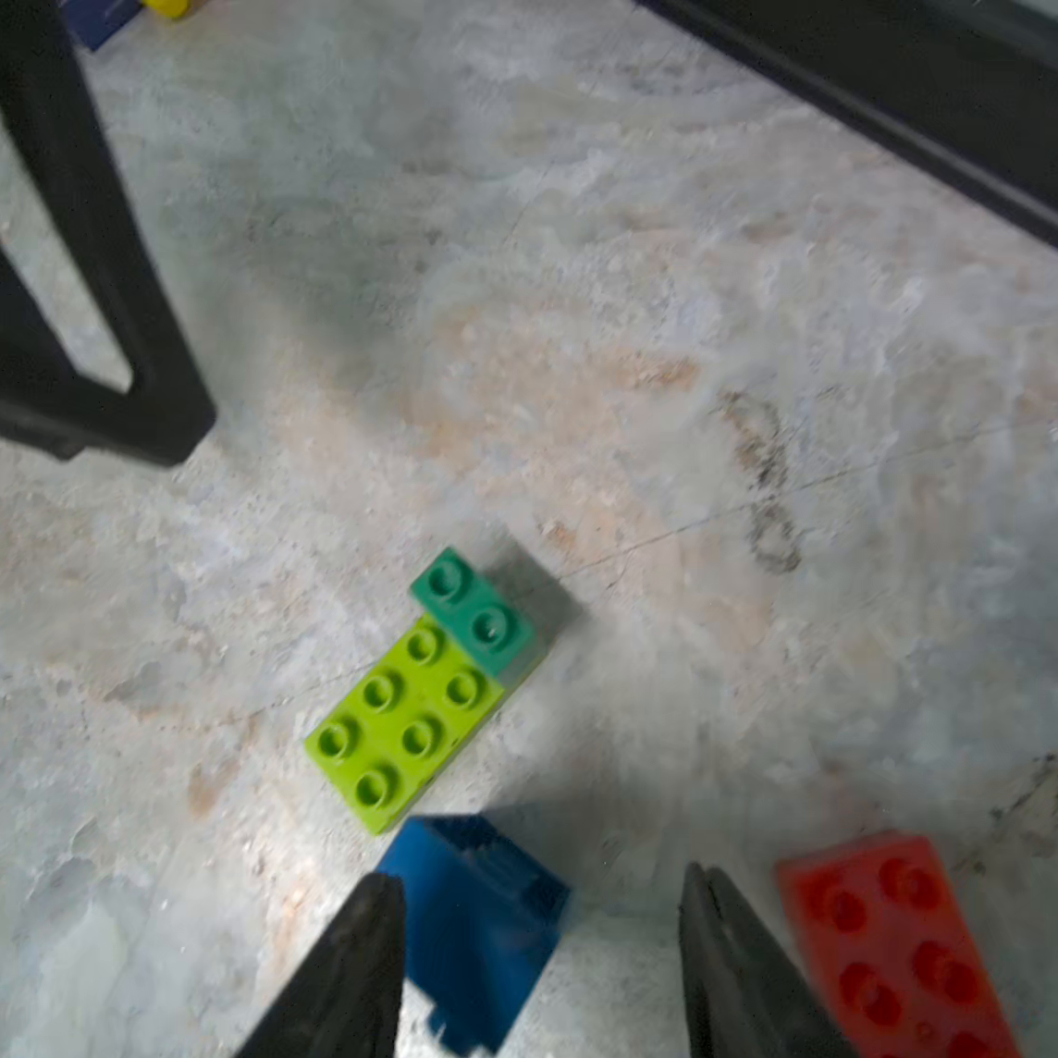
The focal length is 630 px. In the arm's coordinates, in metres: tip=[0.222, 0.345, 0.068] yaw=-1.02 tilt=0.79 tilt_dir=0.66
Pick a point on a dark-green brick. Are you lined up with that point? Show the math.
Dark-green brick: pixel (475, 605)
Spot straight below the gripper: (558, 855)
Error right in the picture: about -0.018 m
Error up in the picture: about 0.053 m
Picture right, in the arm's axes = (cos(yaw), sin(yaw)) = (cos(-1.02), sin(-1.02)) = (0.523, -0.852)
Picture up, in the arm's axes = (-sin(yaw), cos(yaw)) = (0.852, 0.523)
Move = error right * picture right + error up * picture up = -0.018 * (0.523, -0.852) + 0.053 * (0.852, 0.523) = (0.036, 0.043) m
Goal = tip + move = (0.222, 0.345) + (0.036, 0.043) = (0.258, 0.388) m
Distance to move = sqrt(0.036^2 + 0.043^2) = 0.056 m
Lined up (within 0.02 m)? 0.056 >= 0.02, so no
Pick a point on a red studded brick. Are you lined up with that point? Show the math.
Red studded brick: pixel (893, 950)
Spot straight below the gripper: (558, 855)
Error right in the picture: about 0.070 m
Error up in the picture: about -0.014 m
Picture right, in the arm's axes = (cos(yaw), sin(yaw)) = (cos(-1.02), sin(-1.02)) = (0.523, -0.852)
Picture up, in the arm's axes = (-sin(yaw), cos(yaw)) = (0.852, 0.523)
Move = error right * picture right + error up * picture up = 0.070 * (0.523, -0.852) + (-0.014) * (0.852, 0.523) = (0.025, -0.067) m
Goal = tip + move = (0.222, 0.345) + (0.025, -0.067) = (0.247, 0.278) m
Distance to move = sqrt(0.025^2 + (-0.067)^2) = 0.072 m
Lined up (within 0.02 m)? 0.072 >= 0.02, so no
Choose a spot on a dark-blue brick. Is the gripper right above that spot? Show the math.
Dark-blue brick: pixel (475, 924)
Spot straight below the gripper: (558, 855)
Error right in the picture: about -0.013 m
Error up in the picture: about -0.007 m
Picture right, in the arm's axes = (cos(yaw), sin(yaw)) = (cos(-1.02), sin(-1.02)) = (0.523, -0.852)
Picture up, in the arm's axes = (-sin(yaw), cos(yaw)) = (0.852, 0.523)
Move = error right * picture right + error up * picture up = -0.013 * (0.523, -0.852) + (-0.007) * (0.852, 0.523) = (-0.013, 0.007) m
Goal = tip + move = (0.222, 0.345) + (-0.013, 0.007) = (0.209, 0.352) m
Distance to move = sqrt((-0.013)^2 + 0.007^2) = 0.015 m
Lined up (within 0.02 m)? 0.015 < 0.02, so yes
